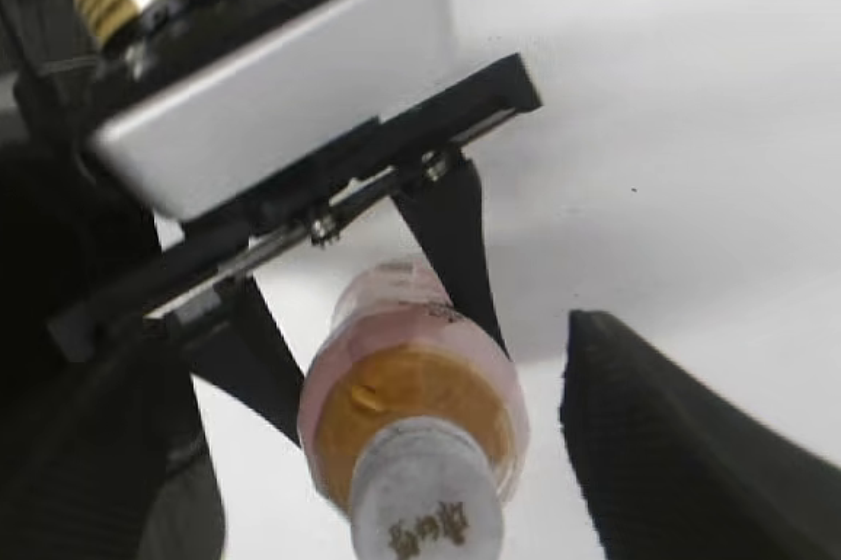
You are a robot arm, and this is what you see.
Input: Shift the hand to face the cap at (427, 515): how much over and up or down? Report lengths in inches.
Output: right by 0.4 inches / down by 1.1 inches
